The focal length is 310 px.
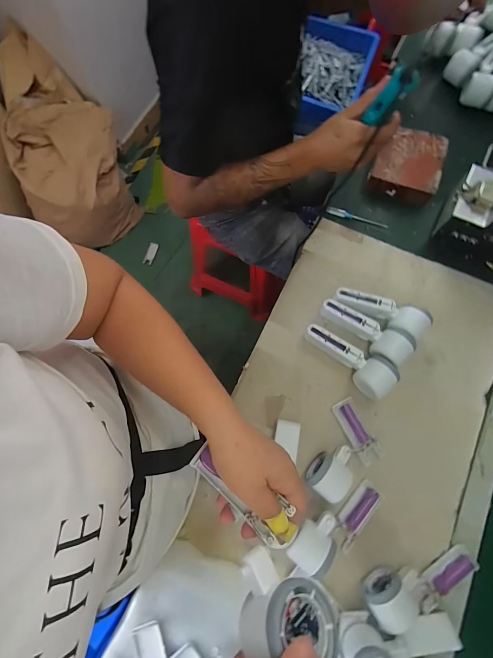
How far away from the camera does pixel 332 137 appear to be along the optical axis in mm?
482

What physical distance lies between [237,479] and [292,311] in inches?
14.84

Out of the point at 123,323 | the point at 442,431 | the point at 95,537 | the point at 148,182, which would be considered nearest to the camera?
the point at 95,537

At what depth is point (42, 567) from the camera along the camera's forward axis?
167mm

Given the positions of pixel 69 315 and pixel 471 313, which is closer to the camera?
pixel 69 315

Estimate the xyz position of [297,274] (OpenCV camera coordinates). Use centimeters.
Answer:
(10.0, -10.7, 61.5)

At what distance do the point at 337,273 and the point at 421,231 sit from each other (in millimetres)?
187

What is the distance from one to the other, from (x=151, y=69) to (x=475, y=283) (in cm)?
132.8

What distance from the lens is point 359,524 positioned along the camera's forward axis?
483mm

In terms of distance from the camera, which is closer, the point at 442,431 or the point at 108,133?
the point at 442,431

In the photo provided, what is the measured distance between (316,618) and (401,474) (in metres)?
0.339

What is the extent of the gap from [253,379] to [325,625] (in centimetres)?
35.5

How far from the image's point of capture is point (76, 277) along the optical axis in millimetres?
247

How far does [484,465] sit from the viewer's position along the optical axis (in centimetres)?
50.9

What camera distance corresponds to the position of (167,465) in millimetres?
353

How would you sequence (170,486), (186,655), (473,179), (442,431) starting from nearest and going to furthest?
(170,486) → (186,655) → (442,431) → (473,179)

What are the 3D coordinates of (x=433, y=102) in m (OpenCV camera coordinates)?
(0.464, -0.564, 0.780)

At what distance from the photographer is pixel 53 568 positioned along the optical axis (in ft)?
0.560

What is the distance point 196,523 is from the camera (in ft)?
1.613

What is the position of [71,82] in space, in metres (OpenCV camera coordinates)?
(-0.669, -0.941, 1.197)

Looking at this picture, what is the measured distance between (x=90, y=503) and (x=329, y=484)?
0.387 m

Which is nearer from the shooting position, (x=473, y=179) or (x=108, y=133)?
(x=473, y=179)

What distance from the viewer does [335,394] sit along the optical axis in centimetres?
54.6
